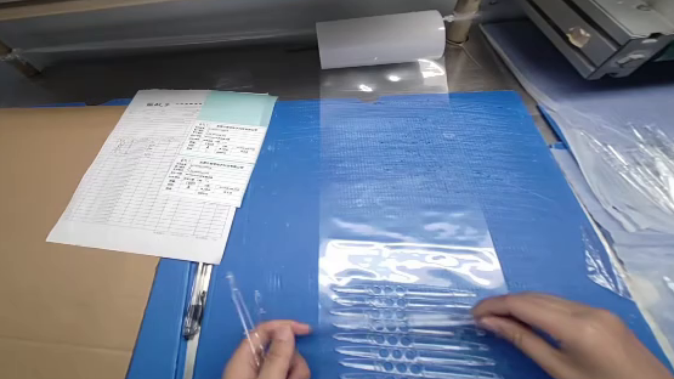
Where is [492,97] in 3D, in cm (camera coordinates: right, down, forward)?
(19.7, -15.5, 51.0)

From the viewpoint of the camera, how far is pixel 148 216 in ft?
1.449

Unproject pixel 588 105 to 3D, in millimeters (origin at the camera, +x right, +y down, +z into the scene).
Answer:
(297, -136, 504)

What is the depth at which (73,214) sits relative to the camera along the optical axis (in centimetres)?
44.3

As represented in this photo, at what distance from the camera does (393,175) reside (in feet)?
1.530

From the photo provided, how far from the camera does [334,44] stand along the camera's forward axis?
0.470m

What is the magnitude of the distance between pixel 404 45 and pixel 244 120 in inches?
9.93

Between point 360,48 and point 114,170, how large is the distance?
0.388 metres

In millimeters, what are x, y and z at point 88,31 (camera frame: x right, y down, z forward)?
(-434, -353, 542)

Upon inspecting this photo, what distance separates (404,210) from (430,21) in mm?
316

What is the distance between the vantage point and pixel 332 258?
427mm

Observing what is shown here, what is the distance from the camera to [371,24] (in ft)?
1.526

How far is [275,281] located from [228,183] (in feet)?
0.473

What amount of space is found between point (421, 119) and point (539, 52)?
0.226 metres

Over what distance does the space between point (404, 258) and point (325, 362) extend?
0.430 ft

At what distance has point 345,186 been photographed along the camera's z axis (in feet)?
1.507

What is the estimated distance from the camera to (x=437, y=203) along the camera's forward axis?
1.490 ft

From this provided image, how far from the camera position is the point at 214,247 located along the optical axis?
1.411 feet
